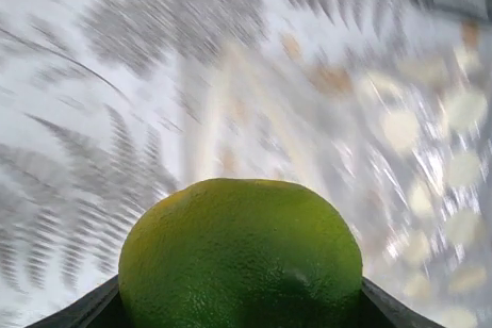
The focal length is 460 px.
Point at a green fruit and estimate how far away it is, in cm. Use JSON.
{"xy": [241, 266], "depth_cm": 10.7}
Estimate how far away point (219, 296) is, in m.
0.108
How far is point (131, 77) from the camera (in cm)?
27.6
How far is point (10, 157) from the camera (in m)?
0.252
